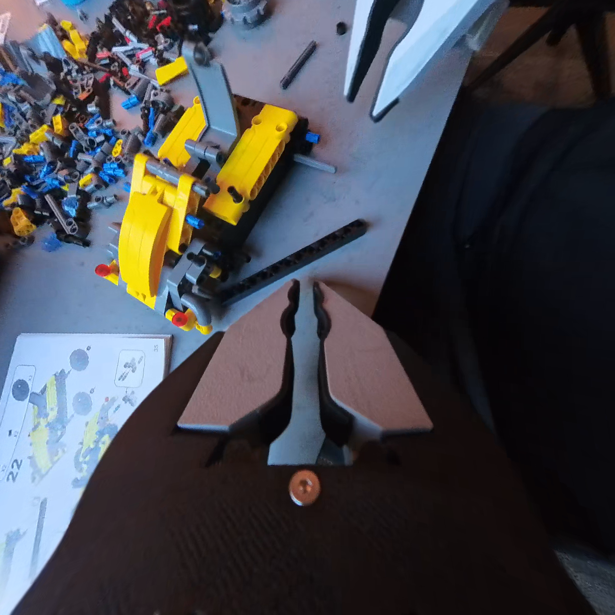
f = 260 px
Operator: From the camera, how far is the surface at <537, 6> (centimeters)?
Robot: about 76.6 cm
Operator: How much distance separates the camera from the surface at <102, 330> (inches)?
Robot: about 7.0 in
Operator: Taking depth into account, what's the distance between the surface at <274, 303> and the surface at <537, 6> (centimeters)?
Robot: about 130.9 cm
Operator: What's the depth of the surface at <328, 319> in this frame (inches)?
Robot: about 4.0 in
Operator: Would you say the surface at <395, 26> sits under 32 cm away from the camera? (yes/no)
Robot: yes
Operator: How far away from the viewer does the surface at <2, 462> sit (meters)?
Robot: about 0.166 m
